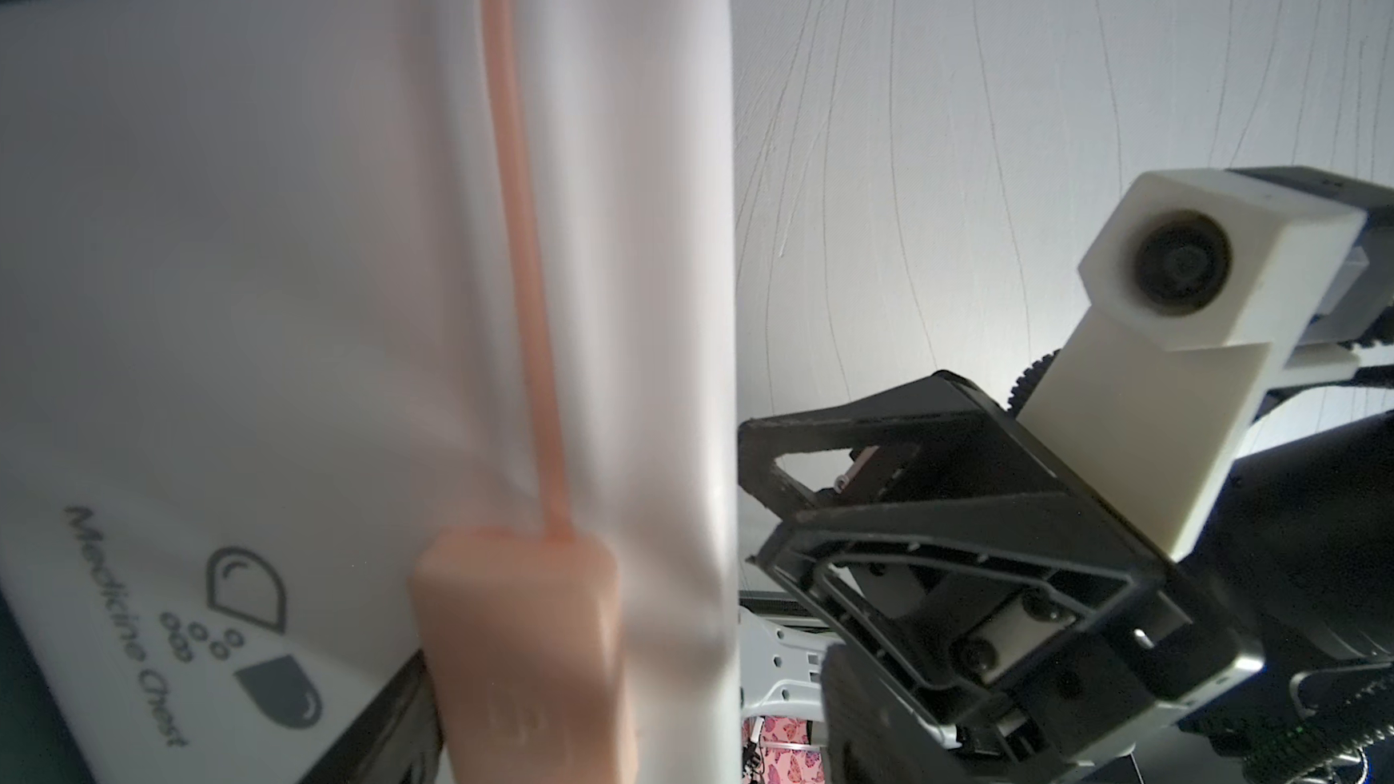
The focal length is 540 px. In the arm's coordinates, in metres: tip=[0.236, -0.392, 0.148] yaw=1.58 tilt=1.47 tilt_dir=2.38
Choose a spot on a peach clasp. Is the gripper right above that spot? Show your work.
Peach clasp: at (530, 659)
Going straight down, the gripper lands at: (191, 669)
Gap right in the image ≈ -0.022 m, after correcting for the viewing angle (in raw pixels, the point is right of the landing spot)
Gap up in the image ≈ 0.006 m
Image right, in the arm's axes = (cos(yaw), sin(yaw)) = (cos(1.58), sin(1.58)) = (-0.009, 1.000)
Image up, in the arm's axes = (-sin(yaw), cos(yaw)) = (-1.000, -0.009)
Move = gap right * image right + gap up * image up = -0.022 * (-0.009, 1.000) + 0.006 * (-1.000, -0.009) = (-0.006, -0.022) m
Goal = tip + move = (0.236, -0.392) + (-0.006, -0.022) = (0.230, -0.414) m
Distance to move = sqrt((-0.006)^2 + (-0.022)^2) = 0.023 m
Lined up (within 0.02 m)? 0.023 >= 0.02, so no
